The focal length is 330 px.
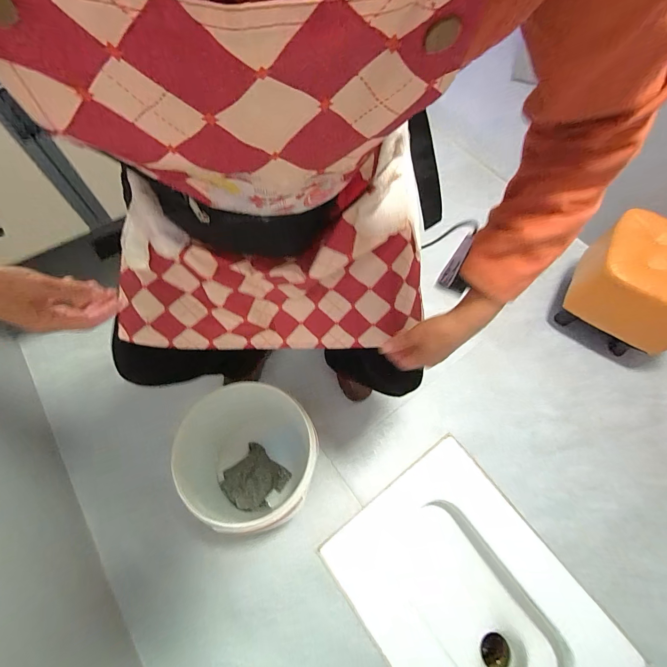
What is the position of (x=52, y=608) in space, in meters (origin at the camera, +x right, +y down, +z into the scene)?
(-0.543, 0.533, 0.641)

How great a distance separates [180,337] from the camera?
1.716 feet

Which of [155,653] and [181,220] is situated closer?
[181,220]

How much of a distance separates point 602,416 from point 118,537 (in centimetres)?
134.0

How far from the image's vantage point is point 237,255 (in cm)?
44.1

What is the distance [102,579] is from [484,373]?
3.638 feet

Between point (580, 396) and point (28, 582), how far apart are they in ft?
4.586

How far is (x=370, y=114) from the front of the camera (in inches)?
7.17

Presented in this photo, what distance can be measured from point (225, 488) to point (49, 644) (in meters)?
0.378

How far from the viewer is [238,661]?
0.682 m

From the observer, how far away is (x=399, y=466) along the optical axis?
35.11 inches

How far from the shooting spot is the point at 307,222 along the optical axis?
438 millimetres

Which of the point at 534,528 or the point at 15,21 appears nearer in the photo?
the point at 15,21

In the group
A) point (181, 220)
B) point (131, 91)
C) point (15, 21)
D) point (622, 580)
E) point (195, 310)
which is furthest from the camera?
point (622, 580)

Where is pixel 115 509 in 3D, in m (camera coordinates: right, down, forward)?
(-0.535, 0.433, 0.814)

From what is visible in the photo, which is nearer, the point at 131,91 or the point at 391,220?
the point at 131,91

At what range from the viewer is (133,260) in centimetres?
47.8

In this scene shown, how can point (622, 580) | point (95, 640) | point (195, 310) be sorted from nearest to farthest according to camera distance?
point (195, 310) < point (95, 640) < point (622, 580)

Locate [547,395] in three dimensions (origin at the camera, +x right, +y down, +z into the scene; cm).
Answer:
(65.5, 19.1, 101.2)

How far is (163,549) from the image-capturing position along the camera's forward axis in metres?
0.792

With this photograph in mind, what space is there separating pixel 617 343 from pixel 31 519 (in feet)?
5.236

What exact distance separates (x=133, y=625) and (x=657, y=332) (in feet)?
4.783

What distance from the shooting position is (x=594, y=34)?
0.180m
